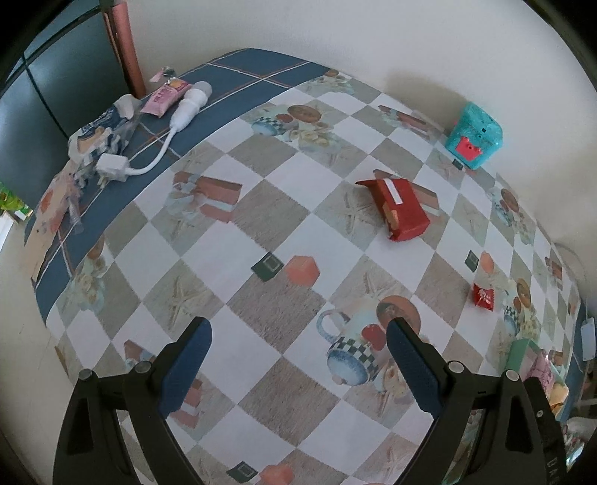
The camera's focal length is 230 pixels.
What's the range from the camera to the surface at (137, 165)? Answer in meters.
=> 0.241 meters.
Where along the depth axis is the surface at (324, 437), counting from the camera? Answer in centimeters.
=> 15.3 centimeters.
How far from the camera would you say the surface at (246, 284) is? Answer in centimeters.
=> 19.8 centimeters.
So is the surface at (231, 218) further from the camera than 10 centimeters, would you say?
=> Yes.
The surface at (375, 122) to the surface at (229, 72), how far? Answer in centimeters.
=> 30.9 centimeters.
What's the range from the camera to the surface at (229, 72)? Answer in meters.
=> 0.337 meters.
